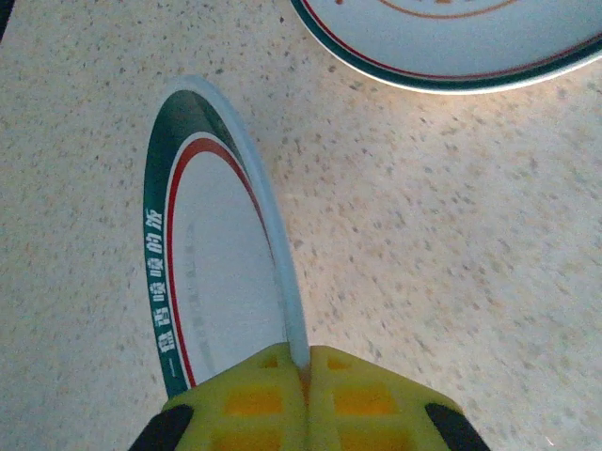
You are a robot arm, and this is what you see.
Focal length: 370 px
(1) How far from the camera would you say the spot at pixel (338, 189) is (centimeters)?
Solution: 18.6 cm
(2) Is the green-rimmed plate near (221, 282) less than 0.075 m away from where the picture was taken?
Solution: no
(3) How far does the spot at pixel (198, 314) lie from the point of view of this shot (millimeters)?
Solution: 188 mm
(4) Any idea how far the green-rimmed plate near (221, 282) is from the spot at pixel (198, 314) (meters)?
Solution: 0.028 m
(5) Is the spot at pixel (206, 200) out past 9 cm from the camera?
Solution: yes
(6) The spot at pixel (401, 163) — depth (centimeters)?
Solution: 17.4 cm
